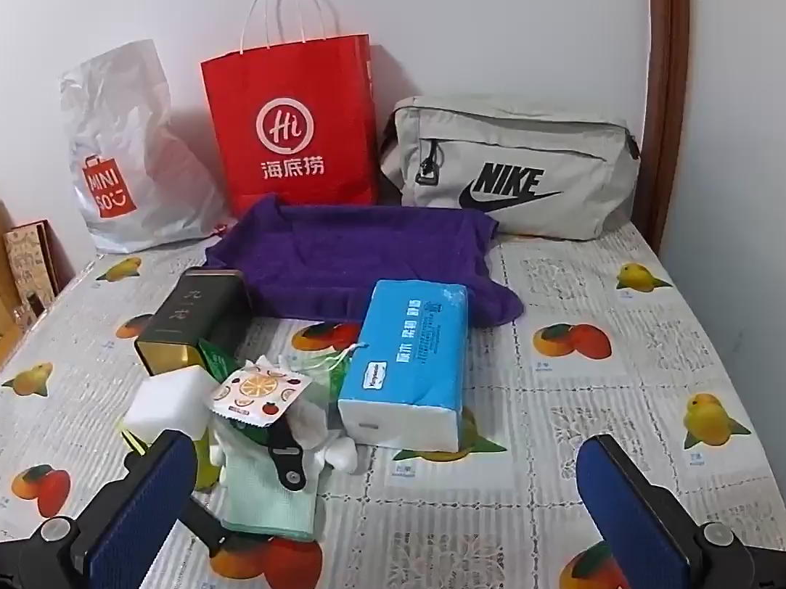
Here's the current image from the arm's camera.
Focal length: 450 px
> Work out how far the white sponge block at (170, 401) is from the blue tissue pack at (400, 397). Report lengths in cm. A rough figure will do. Say it as you would aloud.
seventeen centimetres
> In this image, which is closer: the grey Nike bag at (541, 168) or the white sponge block?
the white sponge block
> I'd like to know the width of the blue tissue pack. Report lengths in cm. A rough figure will do. Say it as you would aloud.
nine centimetres
